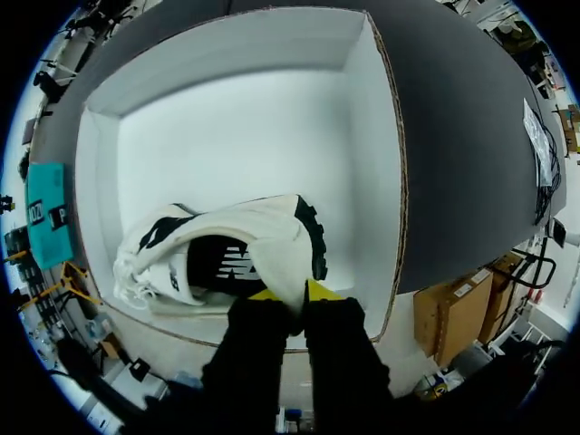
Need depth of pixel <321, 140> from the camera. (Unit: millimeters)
201mm
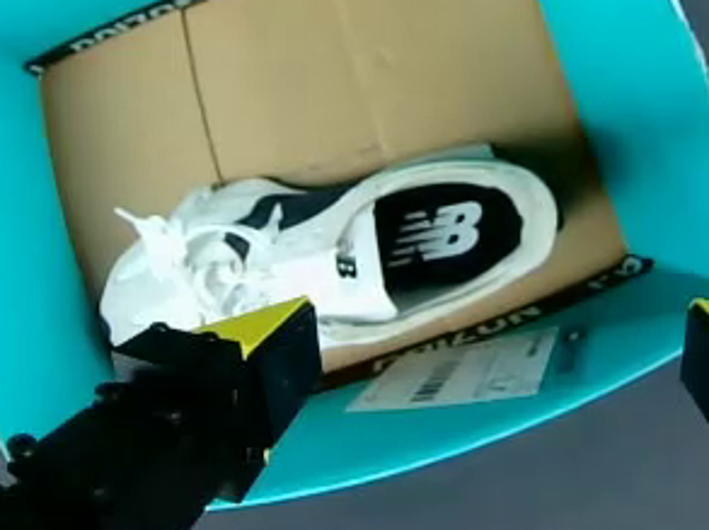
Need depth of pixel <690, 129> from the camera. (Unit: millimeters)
201mm
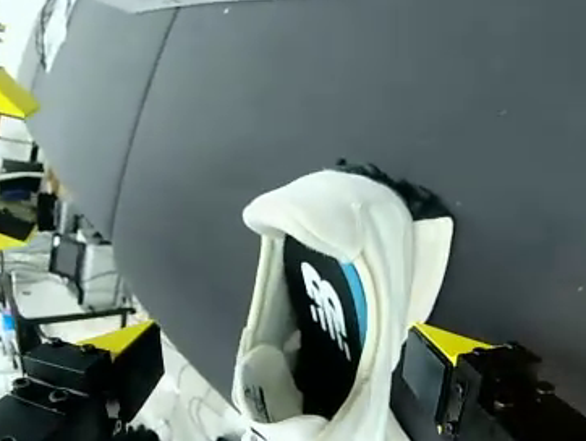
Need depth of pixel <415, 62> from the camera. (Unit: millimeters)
212mm
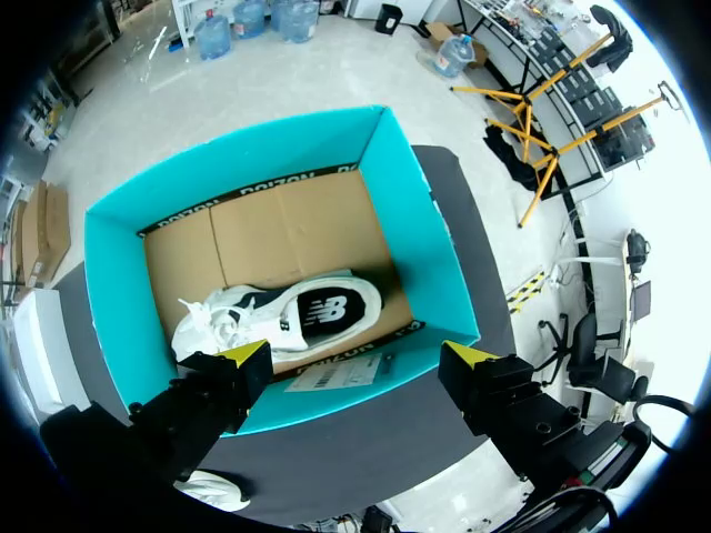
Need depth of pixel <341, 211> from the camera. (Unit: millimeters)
358mm
